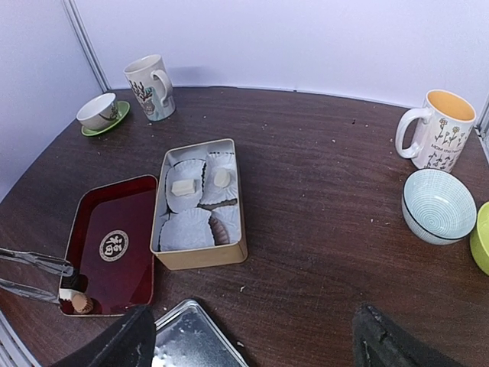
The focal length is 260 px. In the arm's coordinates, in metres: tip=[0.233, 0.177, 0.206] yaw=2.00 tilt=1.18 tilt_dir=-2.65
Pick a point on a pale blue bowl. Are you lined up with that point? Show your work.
Pale blue bowl: pixel (438, 204)
Spot straight below the gripper: (278, 357)
Error right in the image ≈ 0.245 m
Error up in the image ≈ 0.158 m
Image right, in the arm's axes = (cos(yaw), sin(yaw)) = (cos(2.00), sin(2.00)) = (-0.416, 0.909)
Image up, in the arm's axes = (-sin(yaw), cos(yaw)) = (-0.909, -0.416)
Move = error right · image right + error up · image up = 0.245 · (-0.416, 0.909) + 0.158 · (-0.909, -0.416) = (-0.246, 0.157) m
New position = tip + move = (0.233, 0.177) + (-0.246, 0.157) = (-0.013, 0.334) m
Length of the move = √((-0.246)² + 0.157²) = 0.292 m
Lined up (within 0.02 m)? 0.292 ≥ 0.02, so no
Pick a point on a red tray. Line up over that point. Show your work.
Red tray: pixel (111, 254)
Spot straight below the gripper: (278, 357)
Error right in the image ≈ -0.243 m
Error up in the image ≈ 0.137 m
Image right, in the arm's axes = (cos(yaw), sin(yaw)) = (cos(2.00), sin(2.00)) = (-0.416, 0.909)
Image up, in the arm's axes = (-sin(yaw), cos(yaw)) = (-0.909, -0.416)
Move = error right · image right + error up · image up = -0.243 · (-0.416, 0.909) + 0.137 · (-0.909, -0.416) = (-0.023, -0.278) m
New position = tip + move = (0.233, 0.177) + (-0.023, -0.278) = (0.210, -0.101) m
Length of the move = √((-0.023)² + (-0.278)²) = 0.279 m
Lined up already (within 0.02 m)? 0.279 ≥ 0.02, so no
